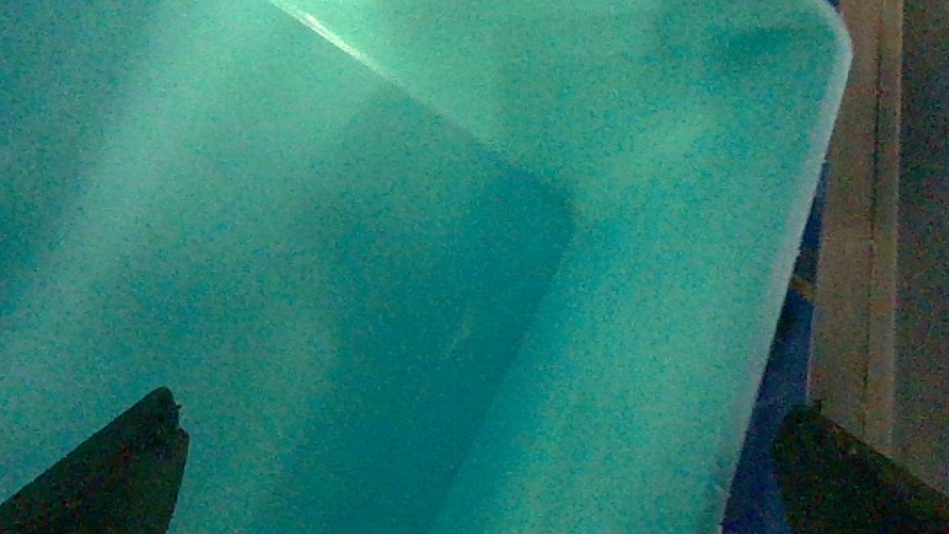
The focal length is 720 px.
How far am I from the bin at (394, 137), measured at the fingertips? A rough figure will do.
Answer: 13 cm
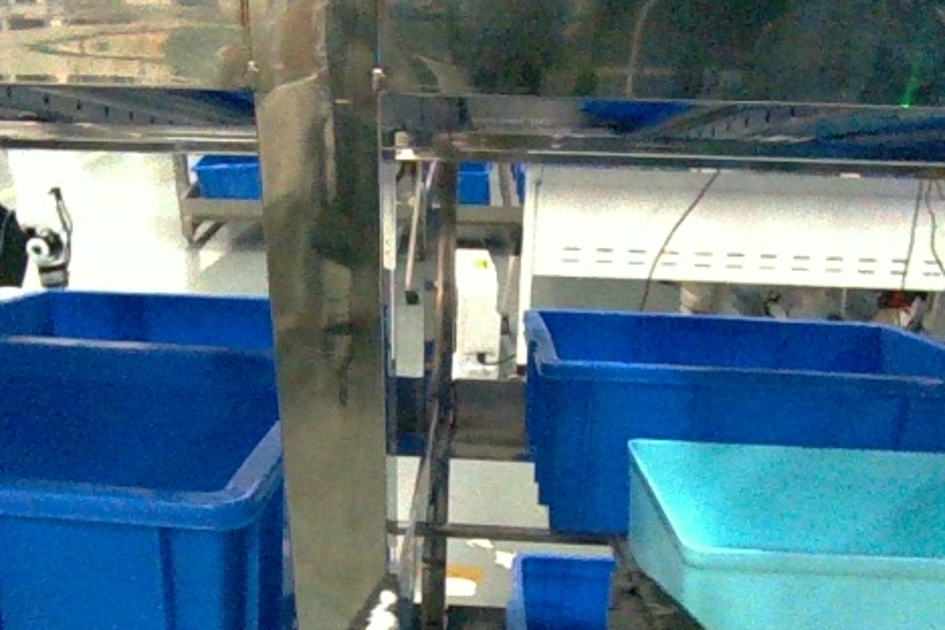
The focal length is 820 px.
How far am I from the royal-blue crate at (29, 532), measured at the fingertips? A rough figure will do.
Answer: 39 cm
